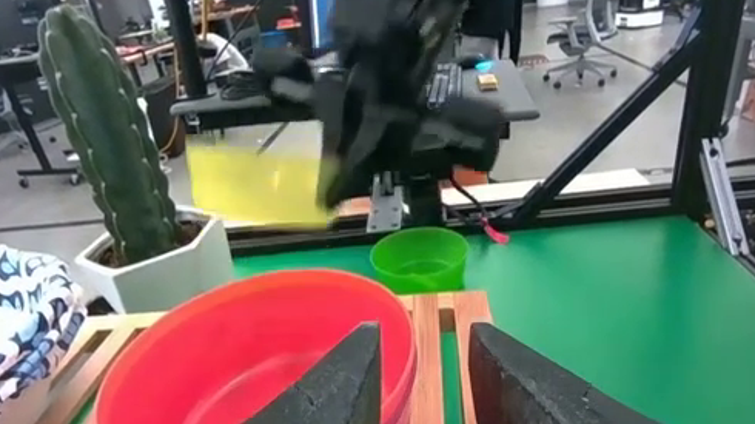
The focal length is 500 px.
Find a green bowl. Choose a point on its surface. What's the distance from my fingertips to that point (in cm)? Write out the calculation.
Where the fingertips would meet: pixel (426, 343), depth ≈ 11.0 cm
Green bowl: pixel (418, 256), depth ≈ 67.4 cm
Ahead = object depth − fingertip depth = 67.4 − 11.0 = 56.4 cm
Right of the fingertips ≈ 4.1 cm
Down from the fingertips ≈ -1.9 cm
Total distance = √(ahead² + right² + down²) = √(56.4² + 4.1² + (-1.9)²) = 56.6 cm
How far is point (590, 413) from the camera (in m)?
0.065
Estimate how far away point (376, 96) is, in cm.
33.7
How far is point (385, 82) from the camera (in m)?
0.334
